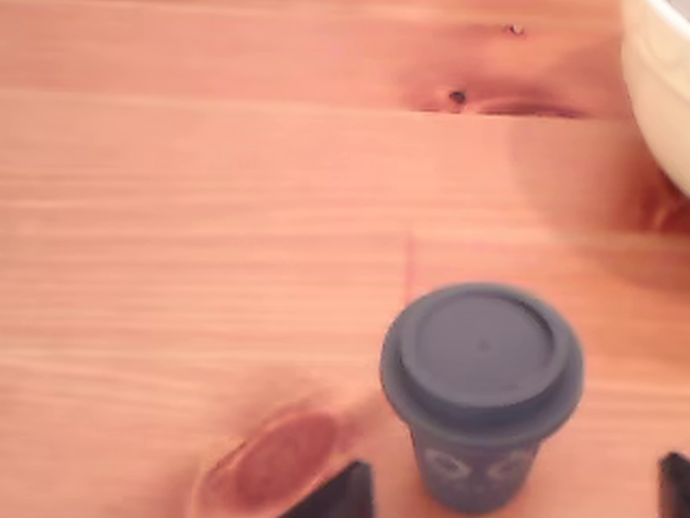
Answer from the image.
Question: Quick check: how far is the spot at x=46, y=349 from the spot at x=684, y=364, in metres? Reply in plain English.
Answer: distance from the spot at x=46, y=349 to the spot at x=684, y=364 is roughly 0.141 metres

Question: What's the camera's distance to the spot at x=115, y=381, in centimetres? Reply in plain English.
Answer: Seen from the camera, the spot at x=115, y=381 lies at a depth of 21.6 centimetres.

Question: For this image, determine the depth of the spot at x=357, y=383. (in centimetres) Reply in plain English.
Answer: From where the picture was taken, the spot at x=357, y=383 is about 21.2 centimetres away.

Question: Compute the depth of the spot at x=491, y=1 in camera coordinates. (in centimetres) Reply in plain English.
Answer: In camera coordinates, the spot at x=491, y=1 has a depth of 31.8 centimetres.

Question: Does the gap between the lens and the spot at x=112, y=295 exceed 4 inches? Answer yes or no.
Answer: yes

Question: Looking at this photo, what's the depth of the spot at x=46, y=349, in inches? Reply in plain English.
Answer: Measured from the camera, the spot at x=46, y=349 is 8.8 inches away.

